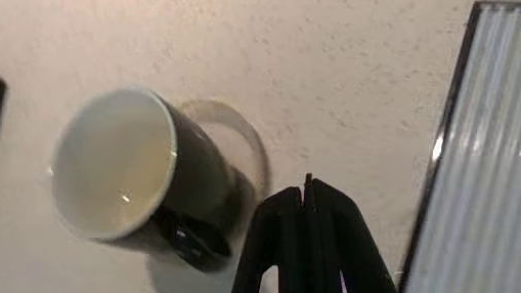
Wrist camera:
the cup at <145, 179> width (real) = 7.9 cm
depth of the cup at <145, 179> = 37.4 cm
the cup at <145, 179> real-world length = 11.3 cm
